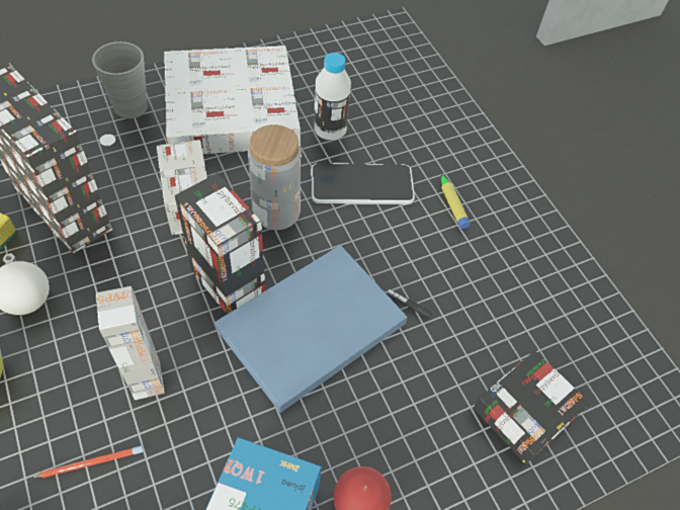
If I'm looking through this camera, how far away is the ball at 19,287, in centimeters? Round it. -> I'd say 83 cm.
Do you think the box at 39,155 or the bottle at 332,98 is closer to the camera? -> the box
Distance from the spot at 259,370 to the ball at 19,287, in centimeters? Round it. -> Best guess: 31 cm.
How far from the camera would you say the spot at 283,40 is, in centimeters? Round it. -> I'd estimate 120 cm.
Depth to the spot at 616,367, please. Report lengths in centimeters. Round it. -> Its depth is about 88 cm.
